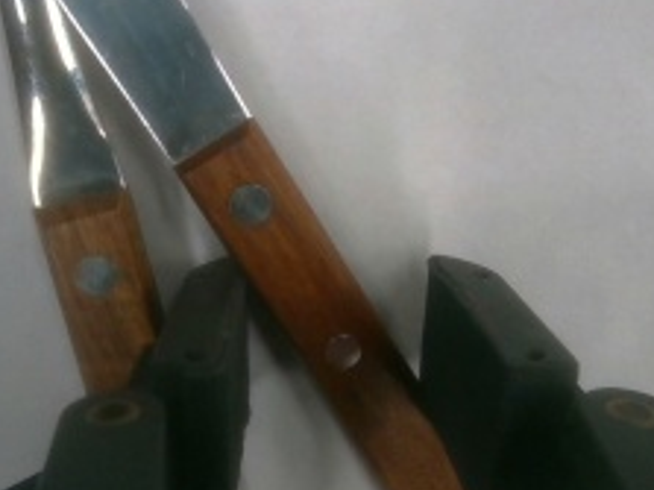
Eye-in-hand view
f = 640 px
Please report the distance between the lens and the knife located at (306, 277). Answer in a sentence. The knife located at (306, 277) sits about 8.2 cm away.
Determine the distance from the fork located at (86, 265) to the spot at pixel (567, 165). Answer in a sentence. It comes to 8.0 cm.
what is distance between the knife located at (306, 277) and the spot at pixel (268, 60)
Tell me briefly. approx 3.6 cm
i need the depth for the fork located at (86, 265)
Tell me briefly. About 8.5 cm from the camera.
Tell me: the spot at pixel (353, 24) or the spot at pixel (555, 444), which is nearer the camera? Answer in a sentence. The spot at pixel (555, 444) is nearer the lens.
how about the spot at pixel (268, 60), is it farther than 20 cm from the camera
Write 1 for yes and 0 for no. 0
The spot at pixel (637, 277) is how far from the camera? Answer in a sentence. I'd estimate 12.0 cm.
